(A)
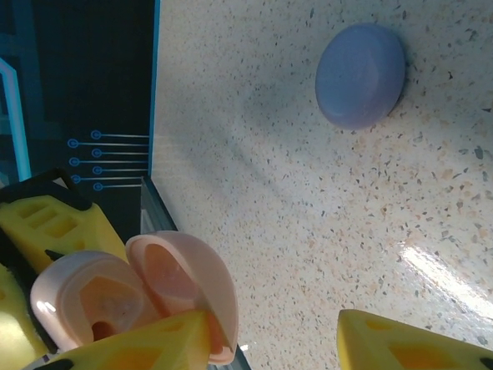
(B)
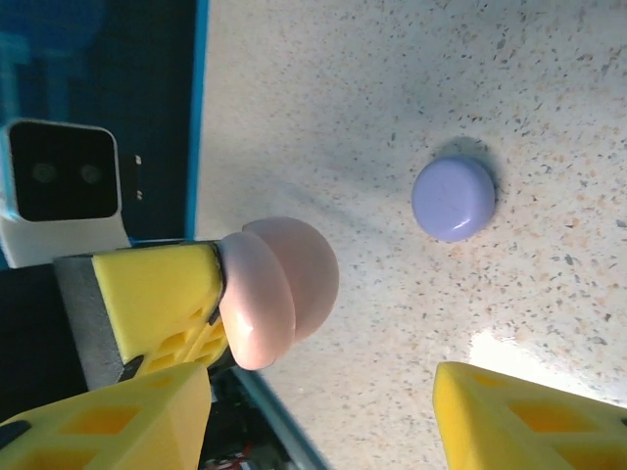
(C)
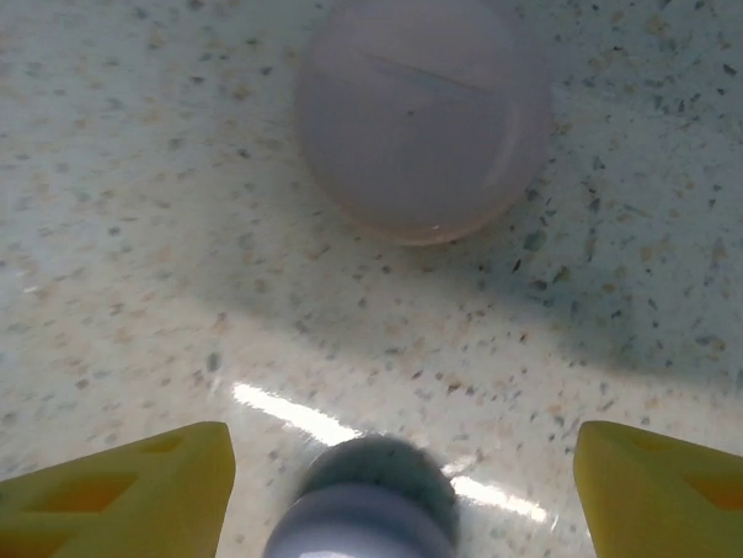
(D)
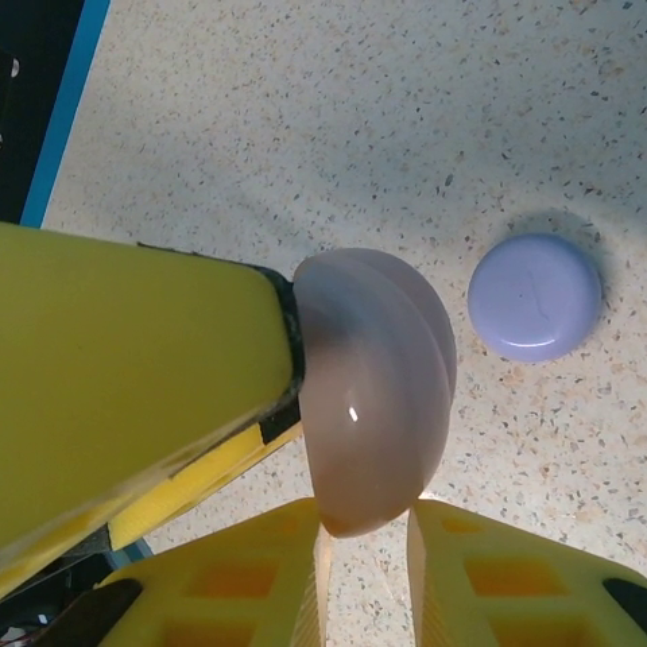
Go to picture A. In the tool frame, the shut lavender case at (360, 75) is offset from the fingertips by 2 inches right, 2 inches up and 4 inches forward.
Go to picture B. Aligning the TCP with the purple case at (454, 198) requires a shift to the right.
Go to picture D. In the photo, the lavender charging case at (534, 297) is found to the right of the gripper.
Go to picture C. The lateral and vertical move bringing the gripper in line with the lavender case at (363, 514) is 0 inches left and 1 inch down.
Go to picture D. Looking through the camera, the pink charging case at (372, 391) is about 3 inches away.
